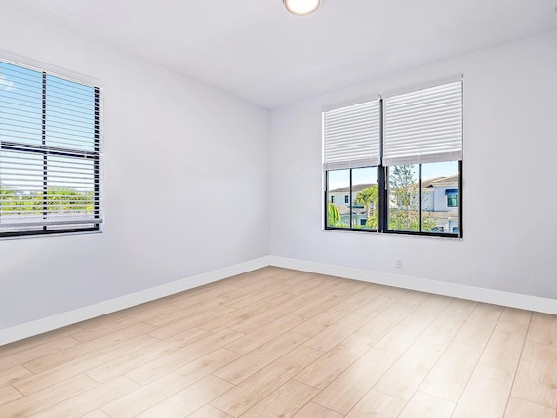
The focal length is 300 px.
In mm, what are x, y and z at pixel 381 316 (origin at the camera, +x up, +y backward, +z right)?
(-1062, -2979, 1020)

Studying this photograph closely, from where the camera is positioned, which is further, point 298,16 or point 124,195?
point 124,195

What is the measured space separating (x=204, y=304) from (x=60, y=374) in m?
1.49

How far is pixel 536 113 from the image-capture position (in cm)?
304

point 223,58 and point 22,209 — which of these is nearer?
point 22,209

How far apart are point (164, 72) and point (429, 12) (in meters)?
2.87

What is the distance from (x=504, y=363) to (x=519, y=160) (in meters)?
2.10

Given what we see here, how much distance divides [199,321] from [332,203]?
264 centimetres

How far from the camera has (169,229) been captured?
3741mm

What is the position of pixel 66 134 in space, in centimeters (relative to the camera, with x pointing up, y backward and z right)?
(70, -288, -198)

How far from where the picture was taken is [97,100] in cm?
309

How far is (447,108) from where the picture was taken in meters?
3.56

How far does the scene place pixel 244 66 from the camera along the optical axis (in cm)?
369

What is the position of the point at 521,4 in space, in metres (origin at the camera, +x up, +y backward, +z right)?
(1.72, -2.53, 2.05)

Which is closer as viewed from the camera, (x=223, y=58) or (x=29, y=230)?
(x=29, y=230)

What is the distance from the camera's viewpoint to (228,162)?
4.54 meters

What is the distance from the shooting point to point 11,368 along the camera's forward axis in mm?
2133

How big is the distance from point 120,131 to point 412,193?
3.54 m

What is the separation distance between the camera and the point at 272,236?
209 inches

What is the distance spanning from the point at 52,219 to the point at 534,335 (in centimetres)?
433

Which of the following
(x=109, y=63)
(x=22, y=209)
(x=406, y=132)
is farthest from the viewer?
(x=406, y=132)

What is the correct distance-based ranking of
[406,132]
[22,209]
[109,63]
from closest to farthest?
[22,209]
[109,63]
[406,132]

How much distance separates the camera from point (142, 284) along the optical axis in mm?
3468
